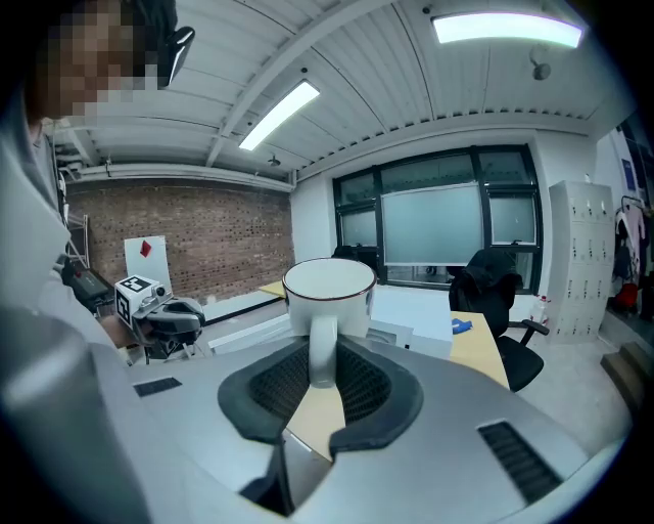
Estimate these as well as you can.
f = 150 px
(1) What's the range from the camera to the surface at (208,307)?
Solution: 7 ft
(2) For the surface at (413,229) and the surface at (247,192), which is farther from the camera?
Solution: the surface at (247,192)
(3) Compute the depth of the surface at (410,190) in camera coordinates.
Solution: 7 ft
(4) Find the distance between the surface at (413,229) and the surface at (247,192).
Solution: 10 ft
